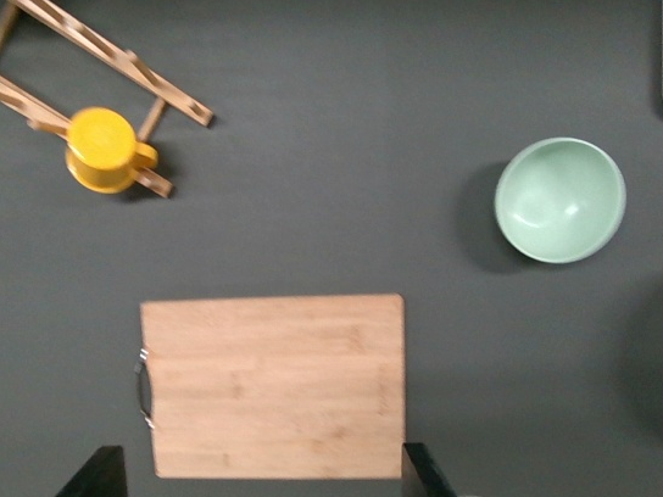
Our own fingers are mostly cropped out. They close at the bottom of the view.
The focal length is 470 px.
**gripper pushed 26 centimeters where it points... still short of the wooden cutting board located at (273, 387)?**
yes

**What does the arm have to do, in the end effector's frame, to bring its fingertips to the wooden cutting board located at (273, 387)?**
left: 1.8 centimeters; down: 9.5 centimeters; forward: 43.8 centimeters

